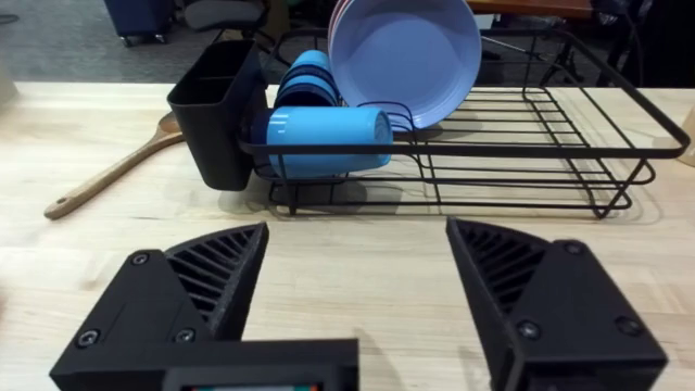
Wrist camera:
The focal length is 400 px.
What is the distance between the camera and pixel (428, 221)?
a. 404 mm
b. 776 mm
a.

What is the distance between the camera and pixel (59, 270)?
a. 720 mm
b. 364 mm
b.

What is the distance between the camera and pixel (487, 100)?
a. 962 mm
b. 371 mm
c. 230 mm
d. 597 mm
d.

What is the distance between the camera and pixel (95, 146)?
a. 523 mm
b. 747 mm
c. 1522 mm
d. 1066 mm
a.

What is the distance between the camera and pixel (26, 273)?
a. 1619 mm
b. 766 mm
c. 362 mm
c.

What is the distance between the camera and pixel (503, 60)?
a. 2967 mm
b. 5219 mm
a.

